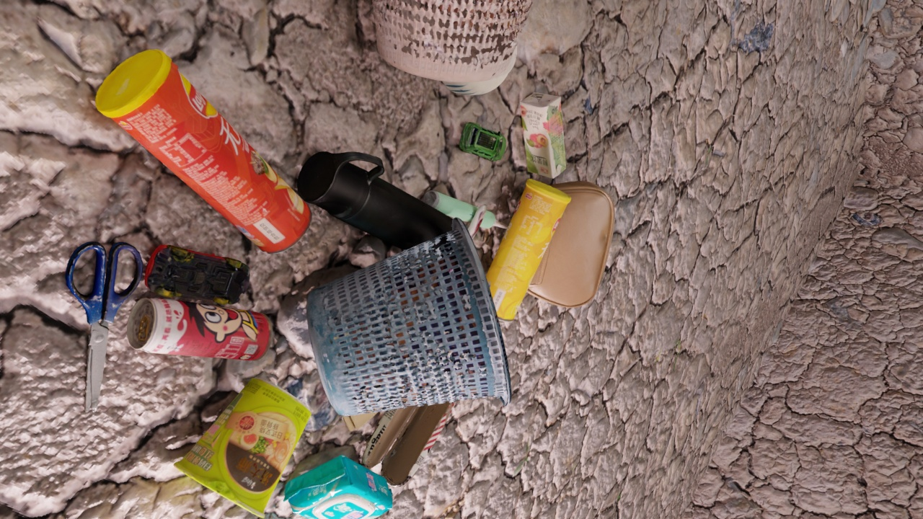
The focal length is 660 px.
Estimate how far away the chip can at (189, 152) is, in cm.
61.7
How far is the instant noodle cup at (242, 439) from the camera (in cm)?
73.0
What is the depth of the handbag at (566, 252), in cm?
108.2
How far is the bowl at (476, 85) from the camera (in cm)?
84.7
